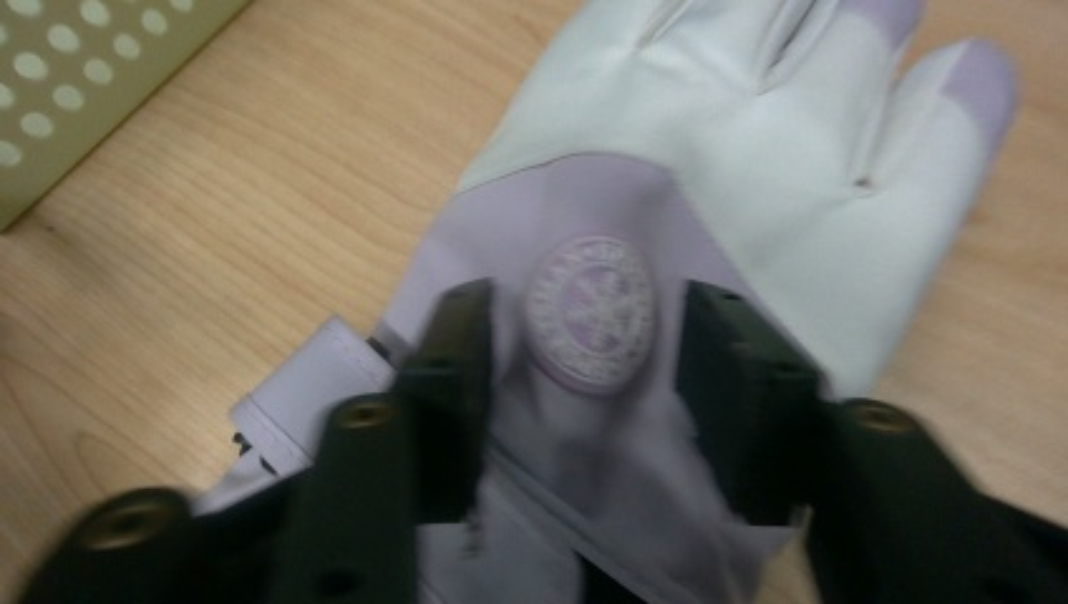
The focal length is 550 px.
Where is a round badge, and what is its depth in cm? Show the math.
Position in the image: (588, 310)
Edge pixels: (589, 237), (589, 393)
Size in pixels = 393 - 237 = 156 px
True size ≈ 2.7 cm
Depth = focal length · true size / size in pixels = 550 · 2.7 / 156 = 9.5 cm
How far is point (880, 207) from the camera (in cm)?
11.4
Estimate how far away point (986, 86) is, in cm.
12.1
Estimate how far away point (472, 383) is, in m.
0.078
